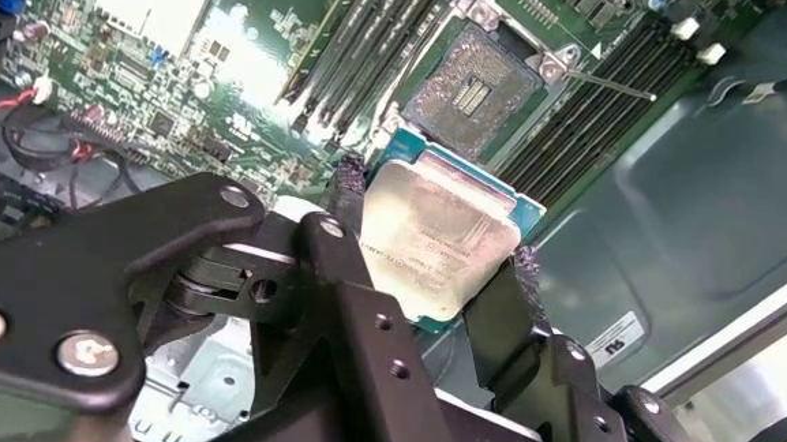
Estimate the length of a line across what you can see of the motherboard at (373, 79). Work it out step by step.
Real size: about 36.9 cm
Edges: (7, 79), (697, 79)
Apparent size = 697 - 7 = 690 px
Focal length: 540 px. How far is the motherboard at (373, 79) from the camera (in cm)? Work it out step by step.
Depth = focal length * real size / apparent size = 540 * 36.9 / 690 = 28.9 cm
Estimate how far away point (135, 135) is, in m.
0.310
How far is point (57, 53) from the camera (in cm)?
28.3
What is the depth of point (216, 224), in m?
0.094
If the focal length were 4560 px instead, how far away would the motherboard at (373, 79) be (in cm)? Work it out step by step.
Depth = focal length * real size / apparent size = 4560 * 36.9 / 690 = 243.9 cm
